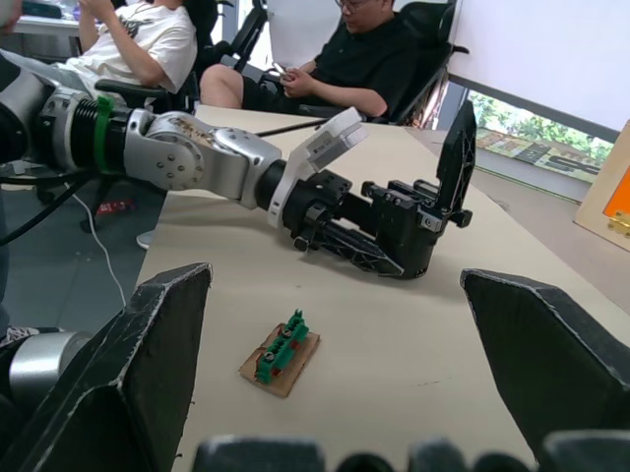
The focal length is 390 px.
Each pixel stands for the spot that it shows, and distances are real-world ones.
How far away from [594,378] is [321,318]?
0.663 ft

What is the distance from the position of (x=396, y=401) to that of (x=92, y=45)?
5.951 feet

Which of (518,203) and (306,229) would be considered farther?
(518,203)

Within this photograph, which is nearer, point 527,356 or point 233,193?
point 527,356

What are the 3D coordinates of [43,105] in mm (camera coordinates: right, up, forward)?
(-209, 101, 288)

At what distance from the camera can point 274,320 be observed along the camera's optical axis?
24.8cm

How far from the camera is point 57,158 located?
296 millimetres

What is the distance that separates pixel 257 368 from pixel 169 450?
0.444 feet

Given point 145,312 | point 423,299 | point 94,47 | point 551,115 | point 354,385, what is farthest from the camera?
point 94,47

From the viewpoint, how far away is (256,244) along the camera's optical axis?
323mm

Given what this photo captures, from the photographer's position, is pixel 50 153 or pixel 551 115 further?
pixel 551 115

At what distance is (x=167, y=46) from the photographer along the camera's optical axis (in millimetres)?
1407

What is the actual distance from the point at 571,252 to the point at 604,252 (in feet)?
0.155

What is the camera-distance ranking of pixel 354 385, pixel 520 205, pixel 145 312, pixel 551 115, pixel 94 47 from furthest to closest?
pixel 94 47 > pixel 551 115 > pixel 520 205 > pixel 354 385 > pixel 145 312

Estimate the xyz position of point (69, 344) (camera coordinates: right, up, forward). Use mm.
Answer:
(-220, -94, 336)

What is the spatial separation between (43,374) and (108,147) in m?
0.193

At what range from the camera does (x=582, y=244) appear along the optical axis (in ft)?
1.392

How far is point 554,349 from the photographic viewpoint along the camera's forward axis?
0.228 feet

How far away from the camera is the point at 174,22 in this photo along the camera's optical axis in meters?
1.415

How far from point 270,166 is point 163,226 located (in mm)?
104

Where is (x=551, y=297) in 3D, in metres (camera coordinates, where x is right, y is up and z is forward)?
(0.045, -0.011, 0.073)

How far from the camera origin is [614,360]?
0.198ft

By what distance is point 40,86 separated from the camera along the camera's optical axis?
28.9cm
